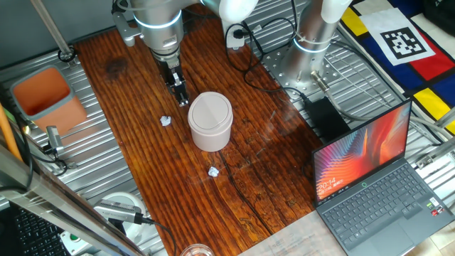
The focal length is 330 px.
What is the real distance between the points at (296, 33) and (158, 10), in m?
0.572
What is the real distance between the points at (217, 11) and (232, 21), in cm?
3.7
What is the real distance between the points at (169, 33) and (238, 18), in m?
0.157
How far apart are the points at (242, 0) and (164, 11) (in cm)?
15.6
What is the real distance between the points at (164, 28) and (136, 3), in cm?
8.1
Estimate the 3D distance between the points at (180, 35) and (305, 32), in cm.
45.9
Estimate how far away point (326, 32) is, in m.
1.006
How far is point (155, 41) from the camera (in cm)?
71.8
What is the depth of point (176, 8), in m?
0.672
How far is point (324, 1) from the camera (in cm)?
88.7
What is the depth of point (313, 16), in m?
0.966
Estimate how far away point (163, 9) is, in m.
0.643
